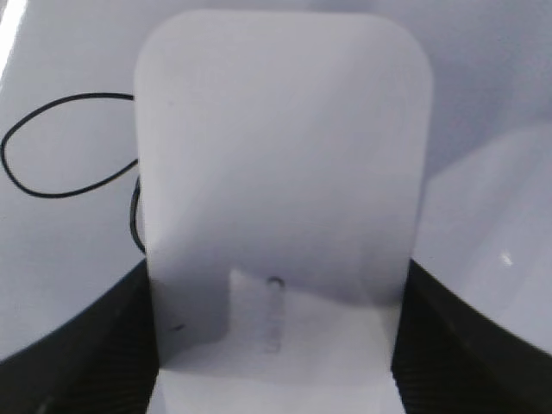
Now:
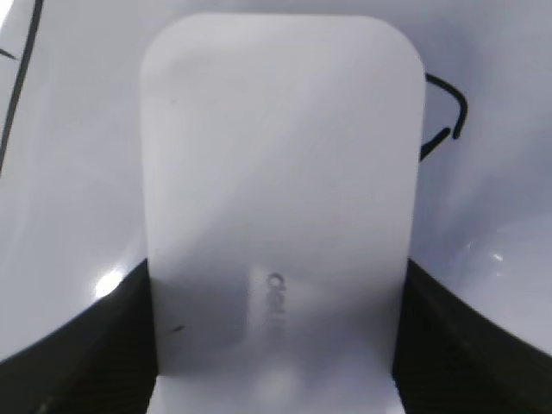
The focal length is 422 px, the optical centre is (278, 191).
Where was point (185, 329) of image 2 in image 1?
moved
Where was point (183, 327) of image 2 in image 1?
moved
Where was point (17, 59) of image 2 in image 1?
out of view
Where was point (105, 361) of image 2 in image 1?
on the gripper
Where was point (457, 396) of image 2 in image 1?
on the gripper
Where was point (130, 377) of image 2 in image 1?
on the gripper
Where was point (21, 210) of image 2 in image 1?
out of view
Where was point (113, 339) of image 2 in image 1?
on the gripper
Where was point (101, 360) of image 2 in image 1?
on the gripper
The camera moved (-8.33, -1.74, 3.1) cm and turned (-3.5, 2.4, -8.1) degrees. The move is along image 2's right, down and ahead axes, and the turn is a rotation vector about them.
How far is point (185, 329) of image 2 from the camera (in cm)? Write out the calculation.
In image 1: it moved, so can't triangulate
Depth by eye ≈ 10.2 cm
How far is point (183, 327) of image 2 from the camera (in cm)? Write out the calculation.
In image 1: it moved, so can't triangulate
Depth by eye ≈ 10.1 cm
